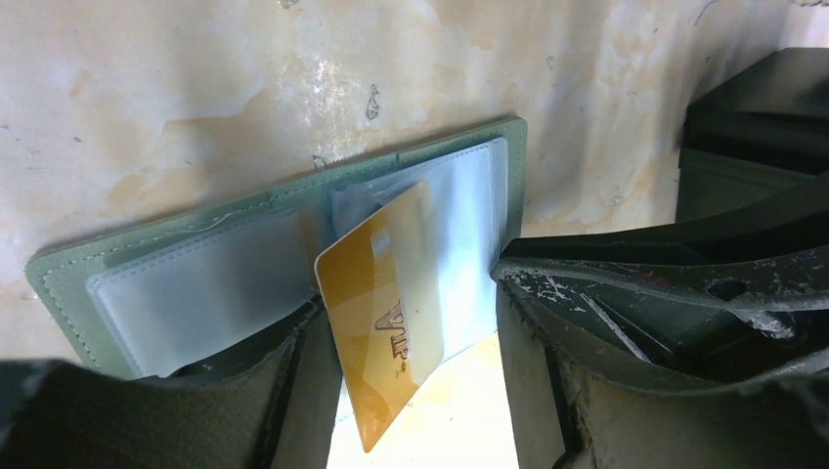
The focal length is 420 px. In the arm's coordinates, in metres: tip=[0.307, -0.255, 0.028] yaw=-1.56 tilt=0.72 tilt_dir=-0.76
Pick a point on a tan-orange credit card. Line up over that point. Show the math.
Tan-orange credit card: at (378, 266)
Where the gripper would land: (411, 281)
Gap right in the image: about -0.014 m
Gap up in the image: about 0.011 m
Image right, in the arm's axes = (cos(yaw), sin(yaw)) = (cos(-1.56), sin(-1.56)) = (0.011, -1.000)
Image up, in the arm's axes = (-sin(yaw), cos(yaw)) = (1.000, 0.011)
Move = gap right * image right + gap up * image up = -0.014 * (0.011, -1.000) + 0.011 * (1.000, 0.011) = (0.011, 0.014) m
New position = tip + move = (0.307, -0.255) + (0.011, 0.014) = (0.318, -0.241) m
Length of the move = sqrt(0.011^2 + 0.014^2) = 0.018 m
Lined up to begin with (within 0.02 m)? 0.018 < 0.02, so yes
